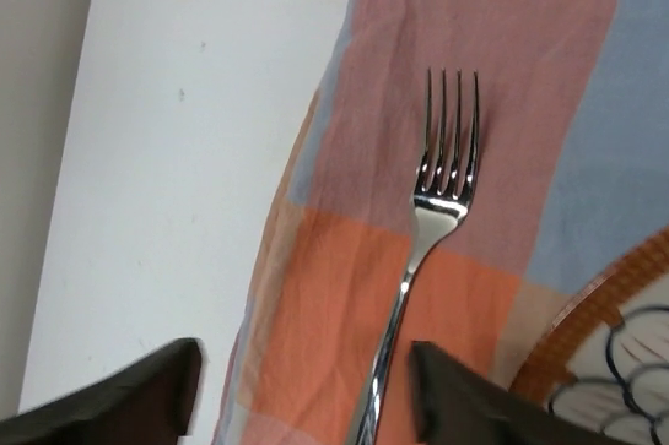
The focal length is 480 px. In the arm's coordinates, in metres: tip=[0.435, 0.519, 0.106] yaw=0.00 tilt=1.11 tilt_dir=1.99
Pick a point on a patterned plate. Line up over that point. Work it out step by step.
Patterned plate: pixel (614, 368)
Going straight down, the gripper lands at: (400, 348)
Error right in the picture: about 0.077 m
Error up in the picture: about -0.004 m
Picture right, in the arm's axes = (cos(yaw), sin(yaw)) = (cos(0.00), sin(0.00)) = (1.000, 0.000)
Picture up, in the arm's axes = (-sin(yaw), cos(yaw)) = (0.000, 1.000)
Move = error right * picture right + error up * picture up = 0.077 * (1.000, 0.000) + (-0.004) * (0.000, 1.000) = (0.077, -0.004) m
Target = tip + move = (0.435, 0.519) + (0.077, -0.004) = (0.512, 0.515) m
Length of the move = sqrt(0.077^2 + (-0.004)^2) = 0.077 m
Lined up already (within 0.02 m)? 0.077 >= 0.02, so no
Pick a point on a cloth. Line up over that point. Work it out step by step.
Cloth: pixel (593, 82)
Going straight down, the gripper lands at: (400, 348)
Error right in the picture: about 0.074 m
Error up in the picture: about 0.087 m
Picture right, in the arm's axes = (cos(yaw), sin(yaw)) = (cos(0.00), sin(0.00)) = (1.000, 0.000)
Picture up, in the arm's axes = (-sin(yaw), cos(yaw)) = (0.000, 1.000)
Move = error right * picture right + error up * picture up = 0.074 * (1.000, 0.000) + 0.087 * (0.000, 1.000) = (0.074, 0.087) m
Target = tip + move = (0.435, 0.519) + (0.074, 0.087) = (0.509, 0.606) m
Length of the move = sqrt(0.074^2 + 0.087^2) = 0.114 m
Lined up already (within 0.02 m)? 0.114 >= 0.02, so no
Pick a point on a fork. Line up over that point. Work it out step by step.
Fork: pixel (440, 201)
Going straight down, the gripper lands at: (400, 348)
Error right in the picture: about 0.020 m
Error up in the picture: about 0.056 m
Picture right, in the arm's axes = (cos(yaw), sin(yaw)) = (cos(0.00), sin(0.00)) = (1.000, 0.000)
Picture up, in the arm's axes = (-sin(yaw), cos(yaw)) = (0.000, 1.000)
Move = error right * picture right + error up * picture up = 0.020 * (1.000, 0.000) + 0.056 * (0.000, 1.000) = (0.020, 0.056) m
Target = tip + move = (0.435, 0.519) + (0.020, 0.056) = (0.455, 0.575) m
Length of the move = sqrt(0.020^2 + 0.056^2) = 0.059 m
Lined up already (within 0.02 m)? 0.059 >= 0.02, so no
